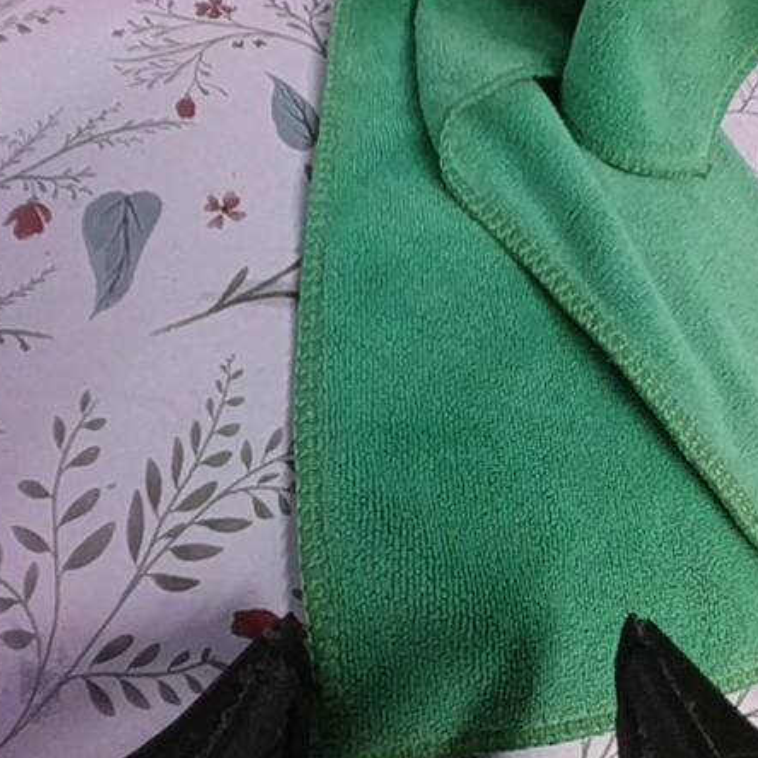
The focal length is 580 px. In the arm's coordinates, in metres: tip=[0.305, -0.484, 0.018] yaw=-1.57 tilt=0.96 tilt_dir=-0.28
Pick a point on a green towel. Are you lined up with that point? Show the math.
Green towel: at (589, 402)
Going straight down, the gripper lands at: (441, 647)
Error right in the picture ≈ 0.036 m
Error up in the picture ≈ 0.056 m
Picture right, in the arm's axes = (cos(yaw), sin(yaw)) = (cos(-1.57), sin(-1.57)) = (0.001, -1.000)
Picture up, in the arm's axes = (-sin(yaw), cos(yaw)) = (1.000, 0.001)
Move = error right × picture right + error up × picture up = 0.036 × (0.001, -1.000) + 0.056 × (1.000, 0.001) = (0.056, -0.036) m
New position = tip + move = (0.305, -0.484) + (0.056, -0.036) = (0.361, -0.520) m
Length of the move = √(0.056² + (-0.036)²) = 0.067 m
Lined up (within 0.02 m)? 0.067 ≥ 0.02, so no
